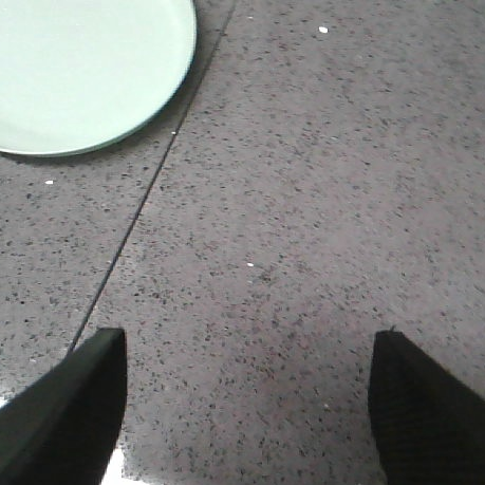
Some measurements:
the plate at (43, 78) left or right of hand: left
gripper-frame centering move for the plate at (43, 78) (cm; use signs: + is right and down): [-13.1, -4.4]
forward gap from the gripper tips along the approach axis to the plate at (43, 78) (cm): 24.9
